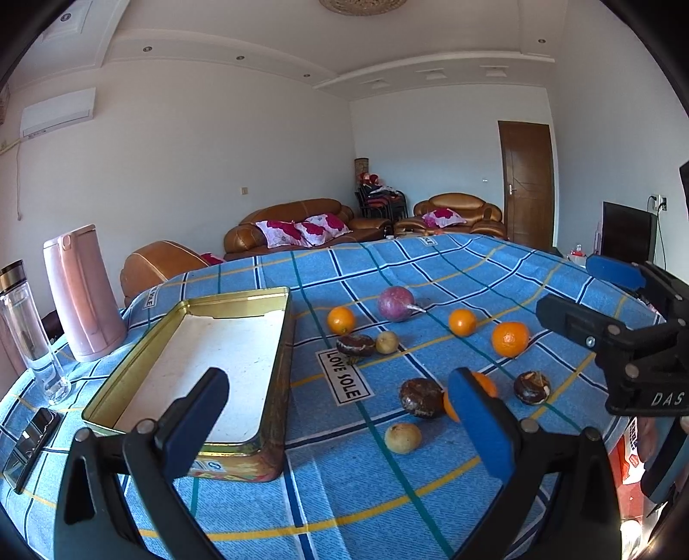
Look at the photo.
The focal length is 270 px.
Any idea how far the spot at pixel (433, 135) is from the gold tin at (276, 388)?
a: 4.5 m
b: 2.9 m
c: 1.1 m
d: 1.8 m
a
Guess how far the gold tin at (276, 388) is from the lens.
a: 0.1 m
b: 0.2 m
b
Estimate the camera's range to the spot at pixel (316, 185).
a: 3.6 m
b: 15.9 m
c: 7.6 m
a
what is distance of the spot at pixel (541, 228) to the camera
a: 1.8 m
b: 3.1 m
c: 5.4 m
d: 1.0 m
b
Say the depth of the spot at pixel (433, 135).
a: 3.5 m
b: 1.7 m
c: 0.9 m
a
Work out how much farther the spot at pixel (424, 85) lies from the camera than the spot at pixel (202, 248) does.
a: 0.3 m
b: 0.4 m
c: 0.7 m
c
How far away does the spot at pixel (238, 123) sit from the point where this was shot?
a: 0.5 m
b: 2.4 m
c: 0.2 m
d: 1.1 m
b
